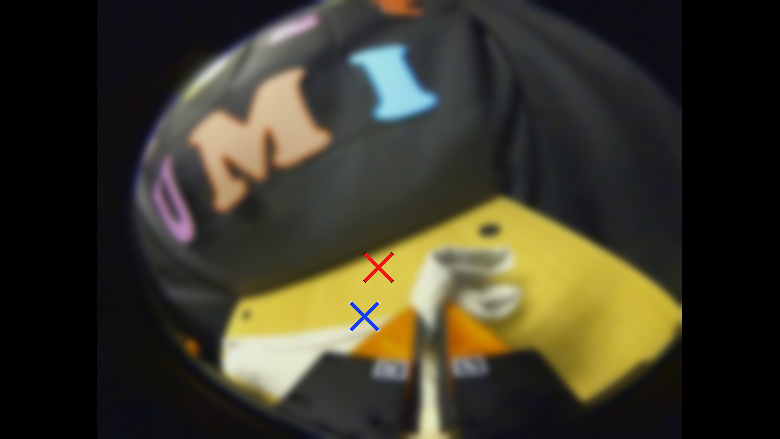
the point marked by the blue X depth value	27.9 cm.
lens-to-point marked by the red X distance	40.3 cm.
